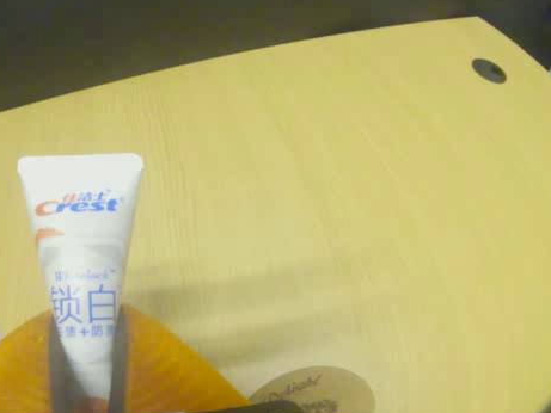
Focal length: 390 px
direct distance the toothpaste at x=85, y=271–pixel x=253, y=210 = 20.4 cm
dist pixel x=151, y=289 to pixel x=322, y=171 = 18.1 cm
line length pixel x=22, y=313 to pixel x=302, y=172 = 25.8 cm
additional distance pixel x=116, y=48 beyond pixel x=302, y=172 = 10.6 cm
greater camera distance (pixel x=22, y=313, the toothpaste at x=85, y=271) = pixel x=22, y=313
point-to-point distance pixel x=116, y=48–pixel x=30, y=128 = 17.3 cm
